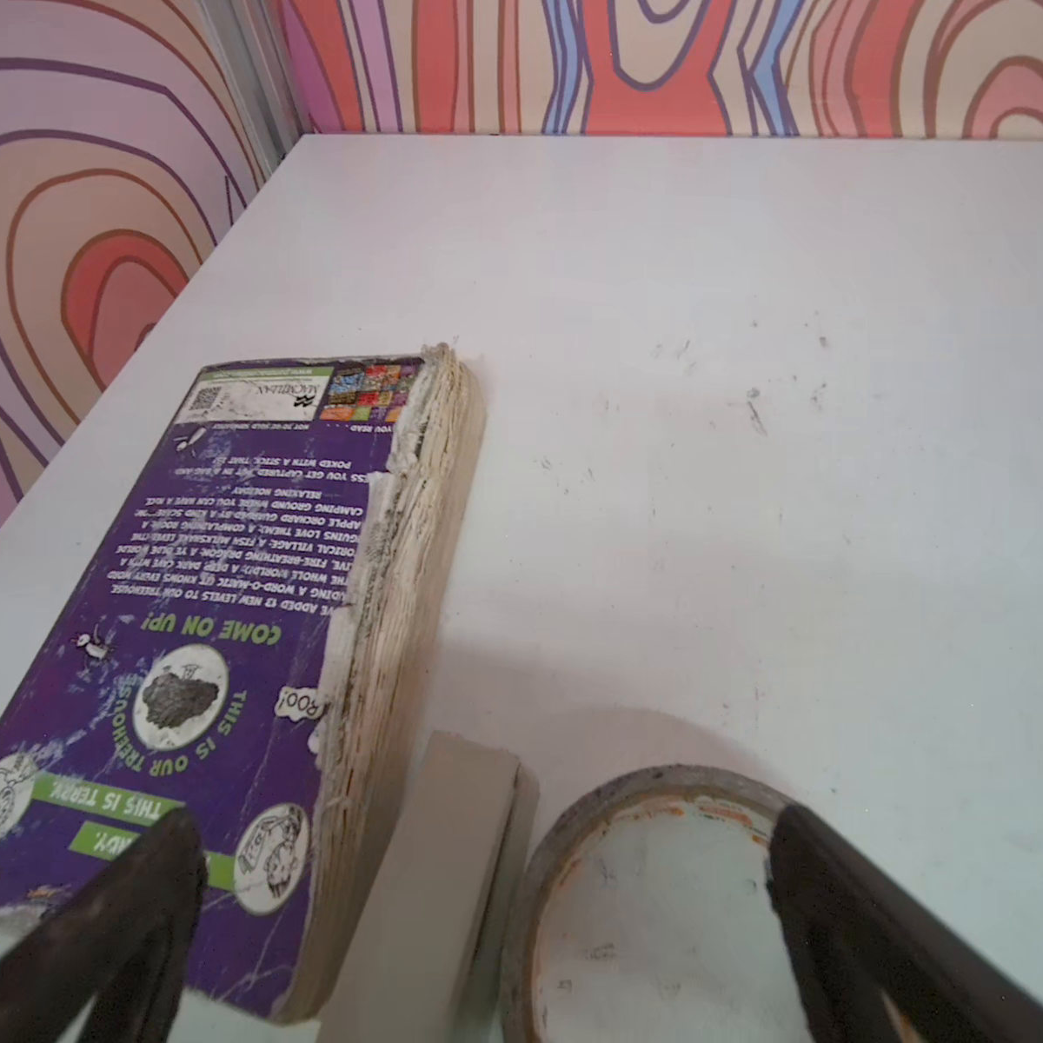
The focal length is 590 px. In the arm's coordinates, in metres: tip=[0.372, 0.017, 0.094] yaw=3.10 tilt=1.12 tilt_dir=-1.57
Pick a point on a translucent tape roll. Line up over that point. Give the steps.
Translucent tape roll: pixel (640, 780)
Spot straight below the gripper: (501, 892)
Error right in the image ≈ 0.036 m
Error up in the image ≈ 0.023 m
Image right, in the arm's axes = (cos(yaw), sin(yaw)) = (cos(3.10), sin(3.10)) = (-0.999, 0.042)
Image up, in the arm's axes = (-sin(yaw), cos(yaw)) = (-0.042, -0.999)
Move = error right * image right + error up * image up = 0.036 * (-0.999, 0.042) + 0.023 * (-0.042, -0.999) = (-0.037, -0.021) m
Target = tip + move = (0.372, 0.017) + (-0.037, -0.021) = (0.335, -0.004) m
Distance to move = sqrt((-0.037)^2 + (-0.021)^2) = 0.043 m
Lined up before moving (within 0.02 m)? 0.043 >= 0.02, so no
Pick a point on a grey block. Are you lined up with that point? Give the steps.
Grey block: pixel (440, 867)
Spot straight below the gripper: (501, 892)
Error right in the image ≈ -0.013 m
Error up in the image ≈ 0.003 m
Image right, in the arm's axes = (cos(yaw), sin(yaw)) = (cos(3.10), sin(3.10)) = (-0.999, 0.042)
Image up, in the arm's axes = (-sin(yaw), cos(yaw)) = (-0.042, -0.999)
Move = error right * image right + error up * image up = -0.013 * (-0.999, 0.042) + 0.003 * (-0.042, -0.999) = (0.013, -0.004) m
Target = tip + move = (0.372, 0.017) + (0.013, -0.004) = (0.385, 0.013) m
Distance to move = sqrt(0.013^2 + (-0.004)^2) = 0.014 m
Lined up (within 0.02 m)? 0.014 < 0.02, so yes
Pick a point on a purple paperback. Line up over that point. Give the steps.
Purple paperback: pixel (205, 650)
Spot straight below the gripper: (501, 892)
Error right in the image ≈ -0.090 m
Error up in the image ≈ 0.062 m
Image right, in the arm's axes = (cos(yaw), sin(yaw)) = (cos(3.10), sin(3.10)) = (-0.999, 0.042)
Image up, in the arm's axes = (-sin(yaw), cos(yaw)) = (-0.042, -0.999)
Move = error right * image right + error up * image up = -0.090 * (-0.999, 0.042) + 0.062 * (-0.042, -0.999) = (0.087, -0.066) m
Target = tip + move = (0.372, 0.017) + (0.087, -0.066) = (0.459, -0.049) m
Distance to move = sqrt(0.087^2 + (-0.066)^2) = 0.109 m
Lined up before moving (within 0.02 m)? 0.109 >= 0.02, so no
